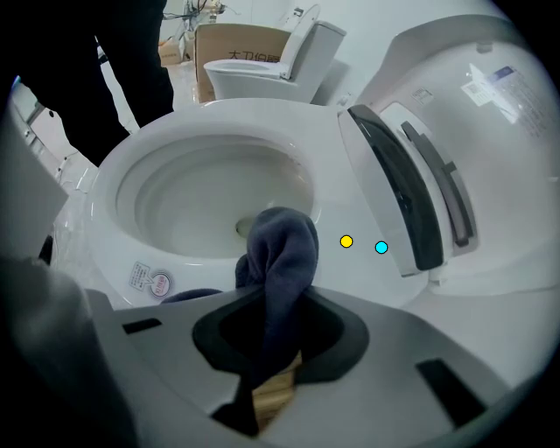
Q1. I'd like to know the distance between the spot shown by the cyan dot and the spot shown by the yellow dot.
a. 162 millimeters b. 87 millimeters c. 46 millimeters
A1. c

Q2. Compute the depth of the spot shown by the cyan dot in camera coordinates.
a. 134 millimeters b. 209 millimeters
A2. a

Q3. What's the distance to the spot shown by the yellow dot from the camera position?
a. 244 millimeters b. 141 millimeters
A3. b

